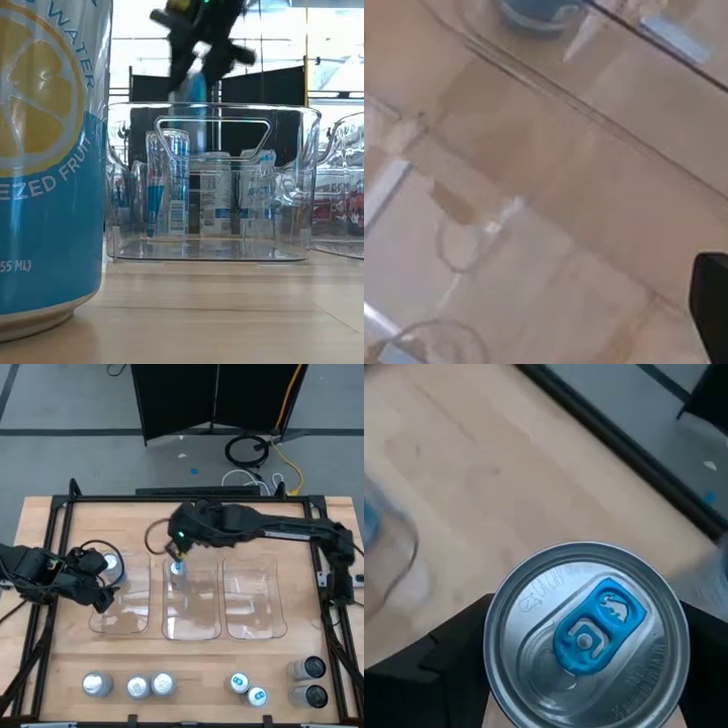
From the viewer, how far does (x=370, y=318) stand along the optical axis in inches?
11.40

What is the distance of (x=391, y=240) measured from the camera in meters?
0.301

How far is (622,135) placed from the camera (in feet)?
1.129

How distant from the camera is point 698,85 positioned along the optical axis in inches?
14.28

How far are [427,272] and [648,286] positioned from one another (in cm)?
10.5

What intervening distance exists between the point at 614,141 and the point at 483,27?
90 millimetres

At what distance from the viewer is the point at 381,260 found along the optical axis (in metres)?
0.297

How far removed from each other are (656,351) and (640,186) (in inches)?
3.11

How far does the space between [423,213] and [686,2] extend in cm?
18.6

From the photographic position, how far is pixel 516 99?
0.335 meters

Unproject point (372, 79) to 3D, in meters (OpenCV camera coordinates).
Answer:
(-0.087, -0.052, 0.320)

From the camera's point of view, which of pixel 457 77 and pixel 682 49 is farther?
pixel 682 49

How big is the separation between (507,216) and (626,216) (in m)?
0.058

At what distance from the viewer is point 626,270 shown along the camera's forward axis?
32.6 centimetres

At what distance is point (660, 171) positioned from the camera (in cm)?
34.4

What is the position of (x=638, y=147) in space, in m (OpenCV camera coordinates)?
(0.044, -0.017, 0.345)

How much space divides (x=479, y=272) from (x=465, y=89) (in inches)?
3.66

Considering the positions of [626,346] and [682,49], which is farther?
[682,49]

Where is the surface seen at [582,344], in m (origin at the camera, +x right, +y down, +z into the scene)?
(0.015, 0.075, 0.311)

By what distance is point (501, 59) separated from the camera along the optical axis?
13.38 inches
